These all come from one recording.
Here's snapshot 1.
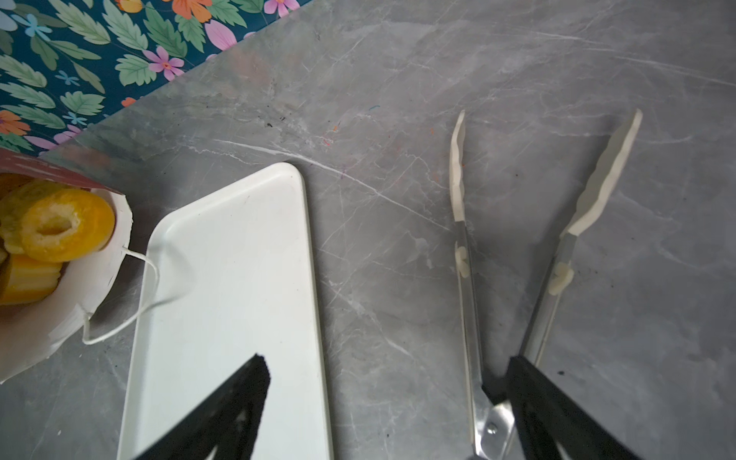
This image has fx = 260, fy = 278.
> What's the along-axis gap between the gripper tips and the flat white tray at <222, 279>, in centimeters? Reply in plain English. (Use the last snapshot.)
Something like 16.0 centimetres.
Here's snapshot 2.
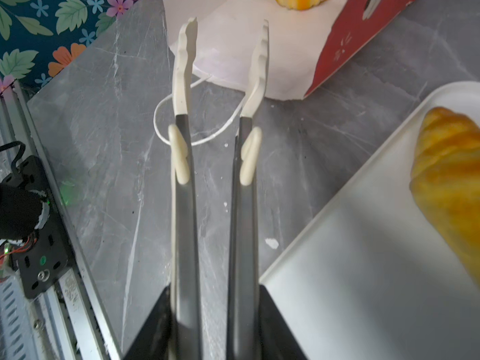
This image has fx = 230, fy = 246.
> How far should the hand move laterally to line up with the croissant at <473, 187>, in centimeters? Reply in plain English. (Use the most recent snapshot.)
Something like 18.7 centimetres to the right.
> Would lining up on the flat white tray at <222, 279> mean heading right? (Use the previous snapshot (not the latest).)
No
